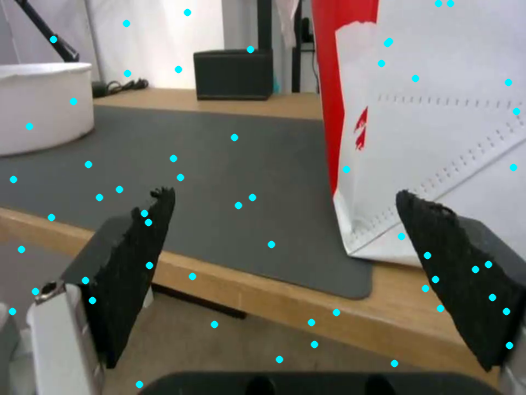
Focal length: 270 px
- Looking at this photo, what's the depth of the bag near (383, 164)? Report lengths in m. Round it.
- about 0.21 meters
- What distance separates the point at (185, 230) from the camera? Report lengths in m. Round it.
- about 0.30 meters
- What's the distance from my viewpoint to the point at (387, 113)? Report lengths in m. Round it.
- about 0.19 meters
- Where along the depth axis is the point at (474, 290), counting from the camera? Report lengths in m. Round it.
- about 0.08 meters
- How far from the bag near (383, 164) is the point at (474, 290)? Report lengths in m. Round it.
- about 0.13 meters
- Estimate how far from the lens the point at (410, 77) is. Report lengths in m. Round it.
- about 0.18 meters
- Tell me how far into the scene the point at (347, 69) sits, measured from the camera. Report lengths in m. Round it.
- about 0.20 meters
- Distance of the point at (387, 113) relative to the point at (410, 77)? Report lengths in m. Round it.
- about 0.02 meters
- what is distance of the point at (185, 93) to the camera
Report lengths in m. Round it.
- about 0.89 meters
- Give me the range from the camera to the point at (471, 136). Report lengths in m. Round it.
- about 0.18 meters
